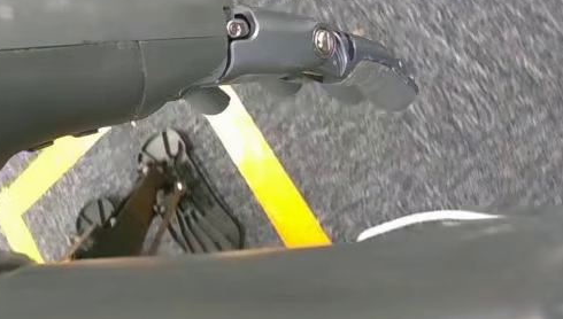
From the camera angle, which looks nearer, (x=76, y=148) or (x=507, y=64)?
(x=507, y=64)

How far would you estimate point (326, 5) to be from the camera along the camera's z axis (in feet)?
2.177

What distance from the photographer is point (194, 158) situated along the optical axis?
2.426 ft

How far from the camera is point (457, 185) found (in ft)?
2.009

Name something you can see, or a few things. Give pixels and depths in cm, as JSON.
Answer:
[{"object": "grey carpet", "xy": [509, 13], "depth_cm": 58.8}]

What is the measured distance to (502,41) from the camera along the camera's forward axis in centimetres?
59.2

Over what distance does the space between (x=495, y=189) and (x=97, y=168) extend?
614 mm

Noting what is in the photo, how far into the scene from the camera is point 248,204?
714 millimetres

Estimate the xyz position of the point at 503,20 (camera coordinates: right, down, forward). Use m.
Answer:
(0.259, -0.164, 0.591)

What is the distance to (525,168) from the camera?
0.586 metres

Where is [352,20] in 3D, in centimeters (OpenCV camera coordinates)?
(9.2, -18.3, 65.2)

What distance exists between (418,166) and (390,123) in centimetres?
6.5

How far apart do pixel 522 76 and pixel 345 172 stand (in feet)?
0.780

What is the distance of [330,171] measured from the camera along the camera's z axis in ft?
2.201

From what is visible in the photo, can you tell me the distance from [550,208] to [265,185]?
0.350 meters

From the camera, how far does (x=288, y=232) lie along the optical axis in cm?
69.4
